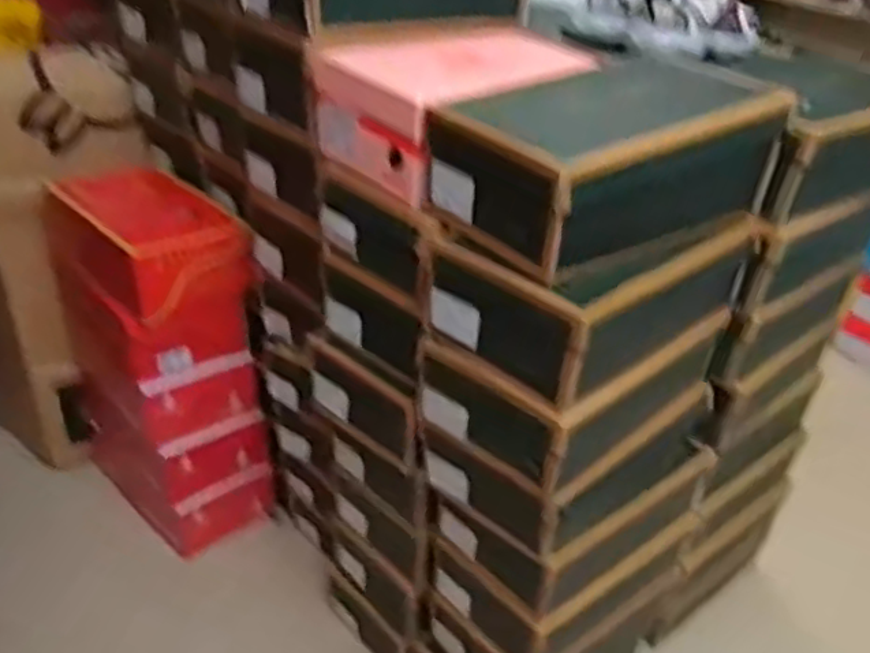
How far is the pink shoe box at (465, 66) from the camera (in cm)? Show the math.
Endpoints: (317, 101), (599, 64)
True span ≈ 31.4 cm
Span in pixels = √((599 − 317)² + (101 − 64)²) = 284 px
Focal length ≈ 810 px
Distance = focal length × true span ÷ span in pixels = 810 × 31.4 ÷ 284 = 89.6 cm
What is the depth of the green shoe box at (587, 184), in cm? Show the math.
Endpoints: (427, 201), (795, 102)
True span ≈ 38.0 cm
Span in pixels = √((795 − 427)² + (201 − 102)²) = 381 px
Distance = focal length × true span ÷ span in pixels = 810 × 38.0 ÷ 381 = 80.8 cm
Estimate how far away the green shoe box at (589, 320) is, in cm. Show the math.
Endpoints: (431, 327), (732, 301)
True span ≈ 32.0 cm
Span in pixels = √((732 − 431)² + (327 − 301)²) = 302 px
Distance = focal length × true span ÷ span in pixels = 810 × 32.0 ÷ 302 = 85.8 cm
